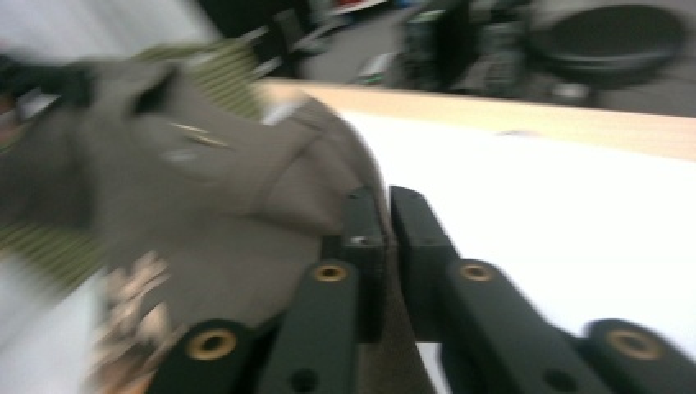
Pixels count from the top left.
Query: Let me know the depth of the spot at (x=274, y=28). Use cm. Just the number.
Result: 205.7
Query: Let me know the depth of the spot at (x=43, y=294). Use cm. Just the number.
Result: 43.4
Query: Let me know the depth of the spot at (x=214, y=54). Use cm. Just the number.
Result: 50.2
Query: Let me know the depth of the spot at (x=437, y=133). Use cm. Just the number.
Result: 42.3
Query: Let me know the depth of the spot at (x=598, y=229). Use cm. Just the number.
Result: 28.2
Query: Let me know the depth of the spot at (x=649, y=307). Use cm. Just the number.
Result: 23.4
